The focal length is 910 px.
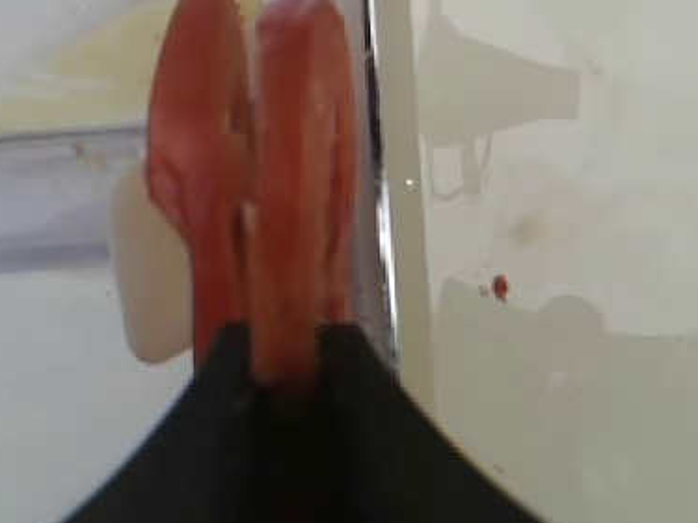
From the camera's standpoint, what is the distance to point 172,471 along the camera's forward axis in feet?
0.268

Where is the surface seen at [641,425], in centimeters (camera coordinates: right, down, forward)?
(7.1, 4.0, 23.5)

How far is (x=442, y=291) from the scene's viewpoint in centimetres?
22.4

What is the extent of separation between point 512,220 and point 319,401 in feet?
0.401

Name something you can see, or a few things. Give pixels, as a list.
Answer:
- tomato slices (296,168)

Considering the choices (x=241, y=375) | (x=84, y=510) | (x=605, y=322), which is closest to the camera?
(x=84, y=510)

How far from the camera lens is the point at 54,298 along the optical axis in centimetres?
23.0

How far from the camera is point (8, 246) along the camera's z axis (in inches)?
8.87

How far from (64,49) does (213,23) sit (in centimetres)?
6.0

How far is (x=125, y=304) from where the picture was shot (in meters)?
0.165

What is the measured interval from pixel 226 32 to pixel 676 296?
0.125m

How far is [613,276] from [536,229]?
0.069 ft

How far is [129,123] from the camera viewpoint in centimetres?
21.3

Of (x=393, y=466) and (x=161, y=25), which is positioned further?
(x=161, y=25)

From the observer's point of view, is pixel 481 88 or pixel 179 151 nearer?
pixel 179 151

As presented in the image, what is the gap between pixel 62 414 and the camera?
242mm

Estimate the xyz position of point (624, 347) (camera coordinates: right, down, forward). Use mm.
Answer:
(66, 20, 228)

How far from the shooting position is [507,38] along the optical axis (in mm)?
202
